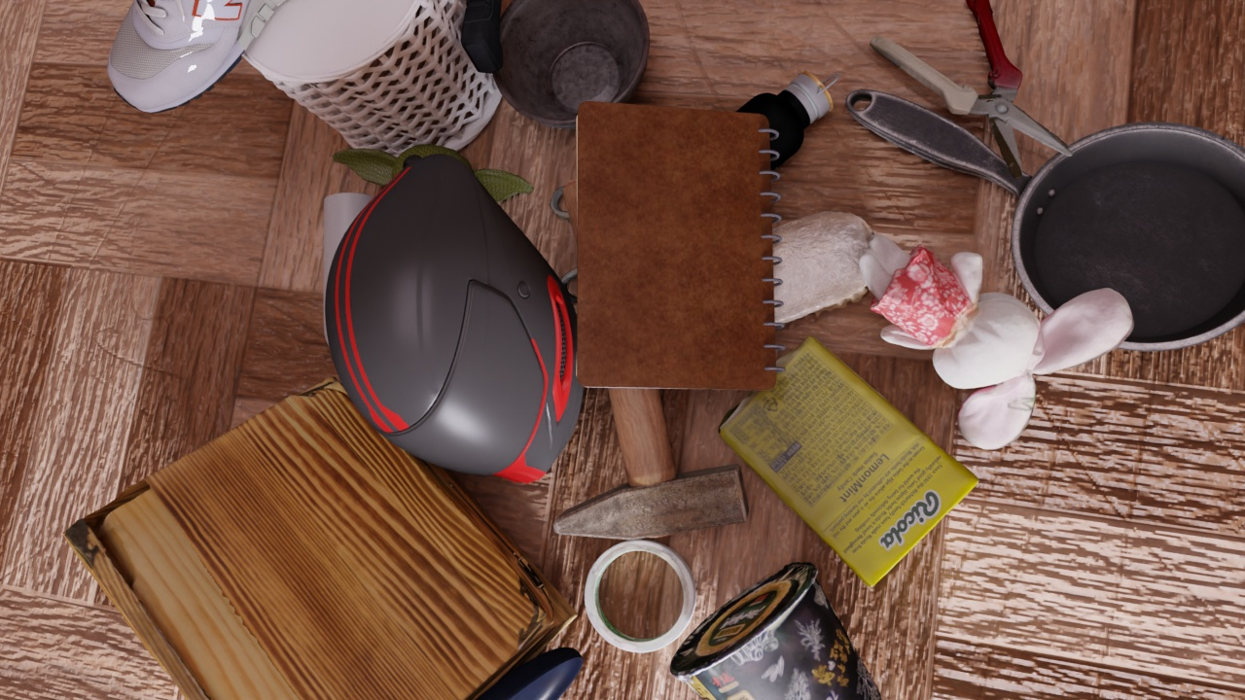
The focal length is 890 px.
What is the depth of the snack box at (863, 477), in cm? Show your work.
Edges: (778, 361), (938, 522)
Real size ≈ 18.7 cm
Apparent size = √((938 - 778)² + (522 - 361)²) = 227 px
Depth = focal length · real size / apparent size = 890 · 18.7 / 227 = 73.3 cm
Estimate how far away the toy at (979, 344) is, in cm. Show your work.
Edges: (871, 240), (1031, 415)
Real size ≈ 18.3 cm
Apparent size = √((1031 - 871)² + (415 - 240)²) = 237 px
Depth = focal length · real size / apparent size = 890 · 18.3 / 237 = 68.7 cm
